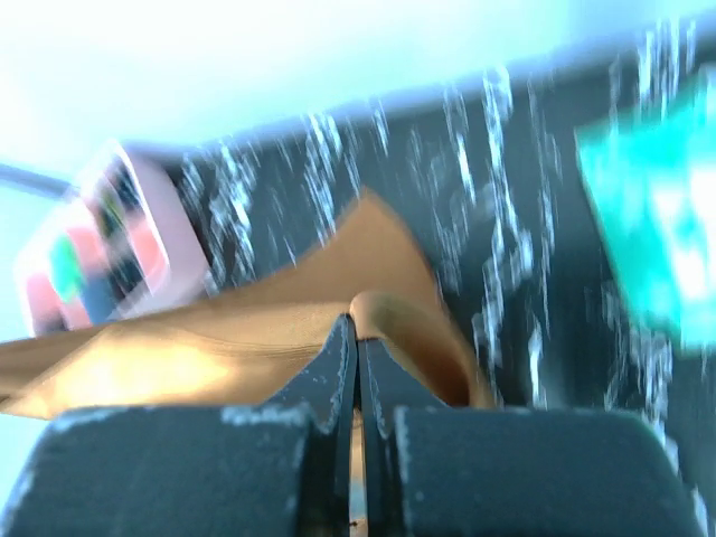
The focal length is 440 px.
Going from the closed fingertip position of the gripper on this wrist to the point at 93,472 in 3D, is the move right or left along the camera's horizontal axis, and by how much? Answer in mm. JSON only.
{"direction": "left", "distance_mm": 17}

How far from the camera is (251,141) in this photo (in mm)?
614

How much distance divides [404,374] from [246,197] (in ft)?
1.80

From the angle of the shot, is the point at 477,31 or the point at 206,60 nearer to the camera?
the point at 477,31

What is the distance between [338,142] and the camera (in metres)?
0.54

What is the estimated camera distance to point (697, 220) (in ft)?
1.09

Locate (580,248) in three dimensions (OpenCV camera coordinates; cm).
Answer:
(19.6, -2.2, 39.4)

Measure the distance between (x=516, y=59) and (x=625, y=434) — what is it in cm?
46.4

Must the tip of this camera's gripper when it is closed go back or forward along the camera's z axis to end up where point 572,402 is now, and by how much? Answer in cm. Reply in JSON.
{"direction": "forward", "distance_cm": 23.0}

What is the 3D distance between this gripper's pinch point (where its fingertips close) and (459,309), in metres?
0.31

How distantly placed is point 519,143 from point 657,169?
126mm

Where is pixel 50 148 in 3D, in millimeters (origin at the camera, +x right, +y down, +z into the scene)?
(-463, -186, 643)

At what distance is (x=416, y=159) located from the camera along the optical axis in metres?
0.49

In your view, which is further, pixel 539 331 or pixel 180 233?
pixel 180 233

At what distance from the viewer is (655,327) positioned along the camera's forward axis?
357 millimetres

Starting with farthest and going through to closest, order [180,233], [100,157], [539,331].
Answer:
1. [100,157]
2. [180,233]
3. [539,331]

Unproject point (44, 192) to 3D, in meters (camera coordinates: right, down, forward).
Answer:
(-0.559, -0.141, 0.761)

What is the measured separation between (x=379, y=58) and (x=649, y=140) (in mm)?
250

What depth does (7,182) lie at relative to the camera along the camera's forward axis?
0.71 metres

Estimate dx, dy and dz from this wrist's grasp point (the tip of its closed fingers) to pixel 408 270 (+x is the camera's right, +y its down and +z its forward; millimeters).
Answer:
(50, -23, 312)

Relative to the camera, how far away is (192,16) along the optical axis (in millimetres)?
370

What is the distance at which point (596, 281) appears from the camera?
0.38 m

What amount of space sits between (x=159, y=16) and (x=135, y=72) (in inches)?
4.01

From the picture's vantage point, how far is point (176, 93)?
49.2 cm

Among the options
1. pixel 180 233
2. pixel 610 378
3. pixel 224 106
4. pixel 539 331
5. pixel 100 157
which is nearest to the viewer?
pixel 610 378

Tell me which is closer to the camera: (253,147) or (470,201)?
(470,201)

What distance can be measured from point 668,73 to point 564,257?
0.18 m
